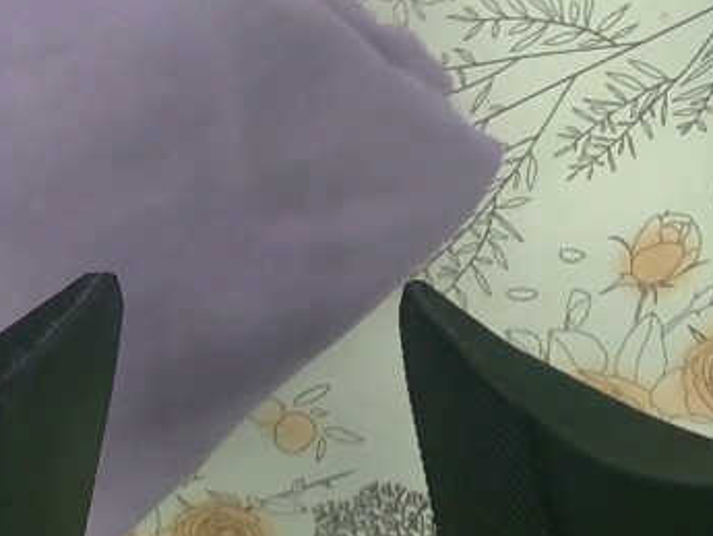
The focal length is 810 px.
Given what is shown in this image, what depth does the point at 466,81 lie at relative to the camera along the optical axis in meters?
0.19

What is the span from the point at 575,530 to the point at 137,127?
130mm

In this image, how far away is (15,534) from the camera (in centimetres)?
9.1

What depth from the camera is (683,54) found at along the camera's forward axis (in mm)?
191

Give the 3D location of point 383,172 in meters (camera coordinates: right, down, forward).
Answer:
(0.006, -0.021, 0.178)

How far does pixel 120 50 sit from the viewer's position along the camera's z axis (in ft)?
0.53

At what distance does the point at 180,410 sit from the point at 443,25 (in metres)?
0.11

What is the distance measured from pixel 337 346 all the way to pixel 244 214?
0.170 ft

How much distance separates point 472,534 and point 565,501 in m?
0.03

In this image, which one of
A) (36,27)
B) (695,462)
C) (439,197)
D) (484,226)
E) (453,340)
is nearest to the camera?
(695,462)

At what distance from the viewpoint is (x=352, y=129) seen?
0.17 metres

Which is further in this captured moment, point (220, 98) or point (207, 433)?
point (207, 433)

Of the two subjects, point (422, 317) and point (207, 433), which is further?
point (207, 433)

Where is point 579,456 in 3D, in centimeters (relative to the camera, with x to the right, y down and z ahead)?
(1.9, 1.6, 7.4)

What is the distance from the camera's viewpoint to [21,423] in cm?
9.2

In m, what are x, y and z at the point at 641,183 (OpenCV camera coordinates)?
(0.068, -0.021, 0.202)

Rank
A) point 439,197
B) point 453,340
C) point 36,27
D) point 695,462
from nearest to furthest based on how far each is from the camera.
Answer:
point 695,462, point 453,340, point 36,27, point 439,197

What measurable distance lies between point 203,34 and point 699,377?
153mm

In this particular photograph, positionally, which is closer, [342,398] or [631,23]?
[631,23]

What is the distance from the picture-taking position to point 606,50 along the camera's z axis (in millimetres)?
190

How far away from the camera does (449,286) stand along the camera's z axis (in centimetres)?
21.0

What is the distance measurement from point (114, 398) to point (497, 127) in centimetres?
11.4

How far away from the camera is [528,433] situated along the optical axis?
8.4 centimetres
